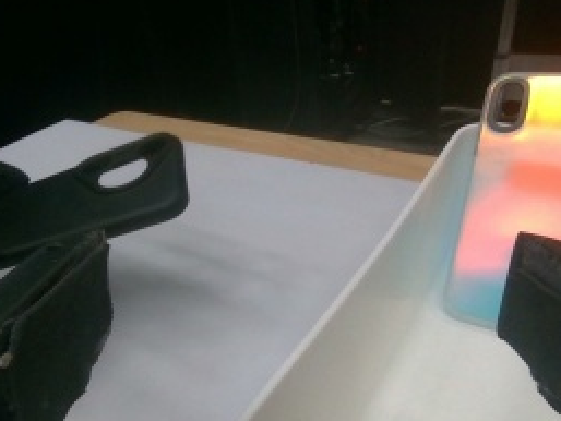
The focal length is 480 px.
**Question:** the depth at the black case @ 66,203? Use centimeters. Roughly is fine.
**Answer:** 25 centimetres.

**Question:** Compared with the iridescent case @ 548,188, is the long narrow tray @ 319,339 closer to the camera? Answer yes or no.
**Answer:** Yes.

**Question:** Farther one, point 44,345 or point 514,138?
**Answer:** Point 514,138.

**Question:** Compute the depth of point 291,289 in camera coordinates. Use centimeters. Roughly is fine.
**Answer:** 32 centimetres.

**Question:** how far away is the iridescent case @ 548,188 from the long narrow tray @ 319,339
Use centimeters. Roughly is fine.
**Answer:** 18 centimetres.

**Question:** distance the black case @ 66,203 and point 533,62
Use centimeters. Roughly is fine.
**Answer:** 163 centimetres.

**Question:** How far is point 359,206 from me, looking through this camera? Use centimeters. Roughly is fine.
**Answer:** 41 centimetres.

